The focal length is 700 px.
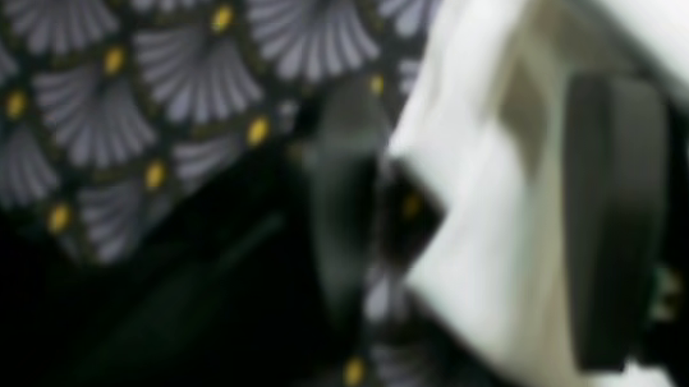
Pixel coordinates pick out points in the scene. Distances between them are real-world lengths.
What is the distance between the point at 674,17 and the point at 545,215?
0.047 meters

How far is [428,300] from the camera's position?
0.484 ft

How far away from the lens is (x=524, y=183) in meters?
0.142

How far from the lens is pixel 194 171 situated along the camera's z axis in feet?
0.558

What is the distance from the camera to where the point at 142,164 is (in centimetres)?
17.4

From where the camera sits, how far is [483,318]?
0.145 m

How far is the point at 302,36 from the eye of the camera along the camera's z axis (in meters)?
0.160

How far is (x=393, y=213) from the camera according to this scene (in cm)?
15.5

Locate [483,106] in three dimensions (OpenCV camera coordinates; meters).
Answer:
(0.030, -0.018, 0.144)

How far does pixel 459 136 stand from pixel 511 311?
0.039m

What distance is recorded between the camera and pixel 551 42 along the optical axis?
13.7cm

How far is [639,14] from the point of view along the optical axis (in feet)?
0.381

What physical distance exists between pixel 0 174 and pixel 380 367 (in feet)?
0.336

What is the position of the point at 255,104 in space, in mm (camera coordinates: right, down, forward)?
(-19, -21, 165)

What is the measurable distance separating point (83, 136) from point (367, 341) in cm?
8.3

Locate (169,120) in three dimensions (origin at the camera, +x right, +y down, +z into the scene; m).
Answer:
(-0.039, -0.017, 0.171)

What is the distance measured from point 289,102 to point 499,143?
4.9 centimetres
